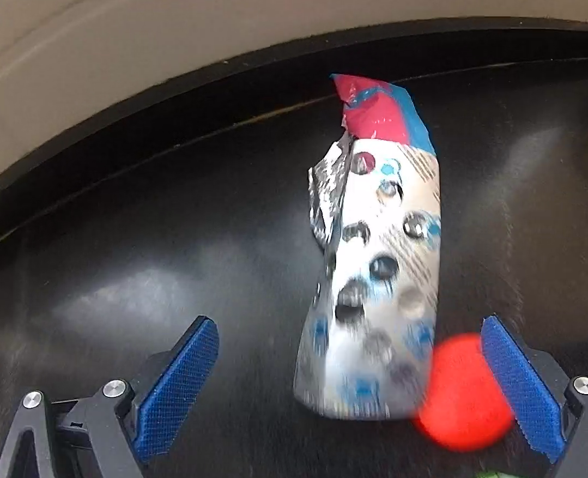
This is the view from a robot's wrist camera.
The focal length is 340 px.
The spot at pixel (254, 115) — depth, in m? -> approx. 0.212 metres
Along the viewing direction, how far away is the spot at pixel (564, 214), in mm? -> approx. 157 millimetres
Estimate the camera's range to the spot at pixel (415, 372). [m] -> approx. 0.115 metres
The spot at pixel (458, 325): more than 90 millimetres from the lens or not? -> yes
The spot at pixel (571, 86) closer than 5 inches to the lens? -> no
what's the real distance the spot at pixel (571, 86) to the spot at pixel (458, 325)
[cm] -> approx. 26.1 centimetres
